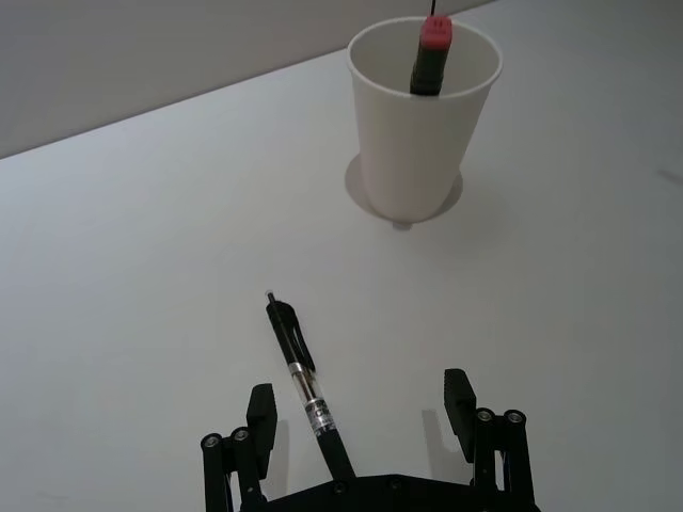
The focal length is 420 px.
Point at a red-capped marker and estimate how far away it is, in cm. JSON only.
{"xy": [432, 54], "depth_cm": 18.4}
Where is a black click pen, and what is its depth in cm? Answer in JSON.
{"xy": [304, 385], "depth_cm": 23.0}
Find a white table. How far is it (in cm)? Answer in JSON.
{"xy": [129, 236], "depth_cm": 29.3}
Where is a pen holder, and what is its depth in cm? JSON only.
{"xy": [424, 122], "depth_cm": 22.6}
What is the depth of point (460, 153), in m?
0.271
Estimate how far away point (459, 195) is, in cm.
32.7
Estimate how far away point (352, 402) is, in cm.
23.2
